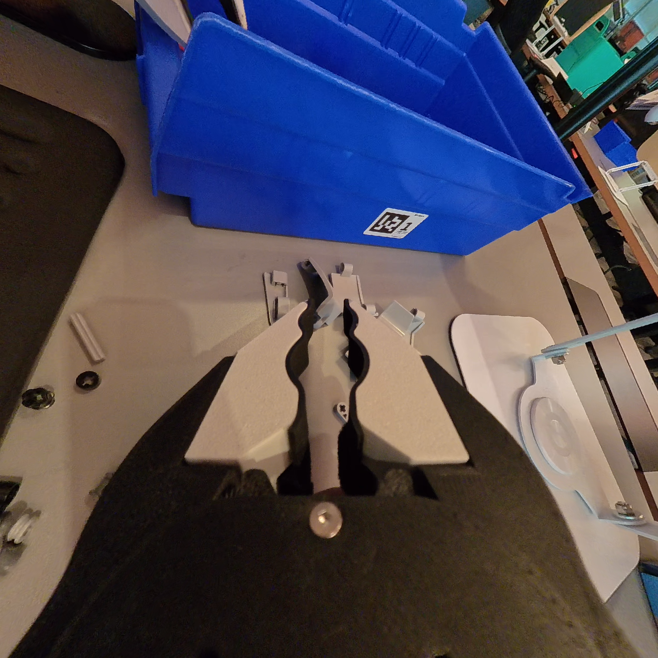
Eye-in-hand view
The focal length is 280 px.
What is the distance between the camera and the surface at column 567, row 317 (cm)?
Roughly 35.6 centimeters.
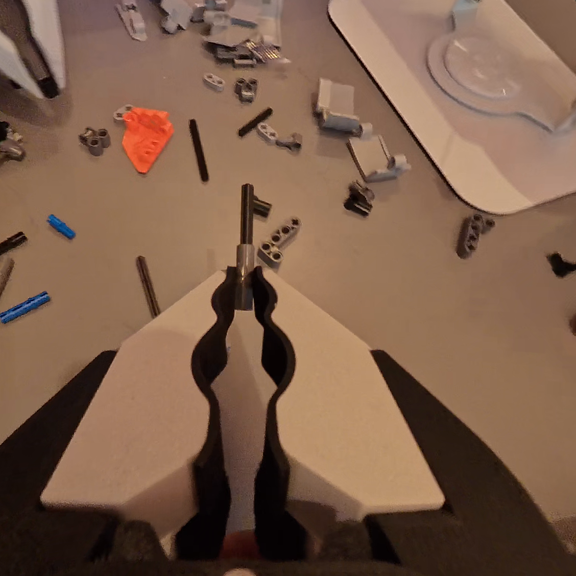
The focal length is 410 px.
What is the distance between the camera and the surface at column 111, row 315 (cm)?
Roughly 19.7 centimeters.
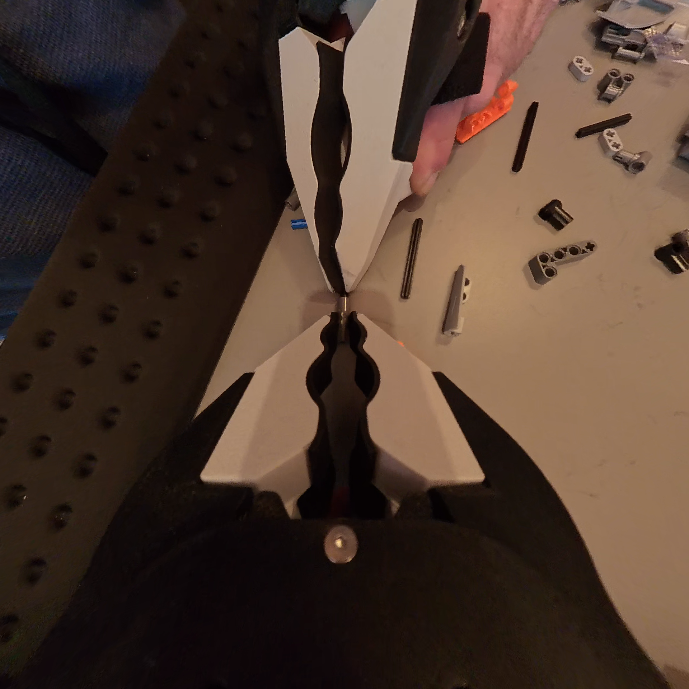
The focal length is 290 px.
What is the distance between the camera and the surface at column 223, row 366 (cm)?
Roughly 15.4 centimeters.
